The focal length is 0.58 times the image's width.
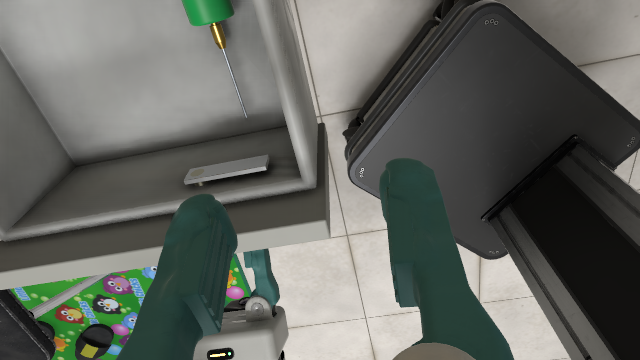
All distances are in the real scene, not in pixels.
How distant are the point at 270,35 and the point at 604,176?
66.0 centimetres

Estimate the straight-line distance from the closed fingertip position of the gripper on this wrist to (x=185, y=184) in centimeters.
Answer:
16.1

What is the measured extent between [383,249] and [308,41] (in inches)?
26.29

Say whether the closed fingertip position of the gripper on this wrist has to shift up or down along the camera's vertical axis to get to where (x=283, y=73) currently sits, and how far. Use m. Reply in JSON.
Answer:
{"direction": "up", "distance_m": 0.065}

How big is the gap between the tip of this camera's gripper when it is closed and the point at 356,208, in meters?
0.994

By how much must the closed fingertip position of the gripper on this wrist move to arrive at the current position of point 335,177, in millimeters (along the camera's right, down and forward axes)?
(48, -16, 928)

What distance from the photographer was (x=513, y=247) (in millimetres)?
714

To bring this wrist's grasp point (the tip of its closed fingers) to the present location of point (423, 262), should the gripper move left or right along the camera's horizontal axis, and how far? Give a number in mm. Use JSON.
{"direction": "right", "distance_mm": 27}

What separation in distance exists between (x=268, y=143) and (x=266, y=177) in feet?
0.170

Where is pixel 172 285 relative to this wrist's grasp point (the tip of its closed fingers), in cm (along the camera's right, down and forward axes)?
(-3.1, 1.7, -3.0)

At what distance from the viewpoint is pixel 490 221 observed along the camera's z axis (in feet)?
2.607

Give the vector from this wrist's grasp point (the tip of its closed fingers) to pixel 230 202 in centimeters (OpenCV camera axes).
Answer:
(-5.4, 0.6, 12.6)

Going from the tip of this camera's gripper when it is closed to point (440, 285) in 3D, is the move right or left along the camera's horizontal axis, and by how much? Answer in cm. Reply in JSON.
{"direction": "right", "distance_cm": 3.0}

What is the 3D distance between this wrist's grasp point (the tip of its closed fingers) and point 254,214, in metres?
0.118

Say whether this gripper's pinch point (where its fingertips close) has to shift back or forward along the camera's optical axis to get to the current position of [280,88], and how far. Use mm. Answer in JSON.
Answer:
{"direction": "forward", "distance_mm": 84}

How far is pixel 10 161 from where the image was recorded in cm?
27.7

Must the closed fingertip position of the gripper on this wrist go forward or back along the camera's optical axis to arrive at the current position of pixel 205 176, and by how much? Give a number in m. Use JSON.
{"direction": "forward", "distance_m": 0.133}

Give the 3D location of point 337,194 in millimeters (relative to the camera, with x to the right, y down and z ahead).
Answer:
(50, 41, 1082)

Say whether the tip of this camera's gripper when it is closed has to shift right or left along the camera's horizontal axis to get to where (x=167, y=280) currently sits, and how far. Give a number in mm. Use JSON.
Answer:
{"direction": "left", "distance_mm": 34}

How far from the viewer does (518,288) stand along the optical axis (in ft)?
4.218
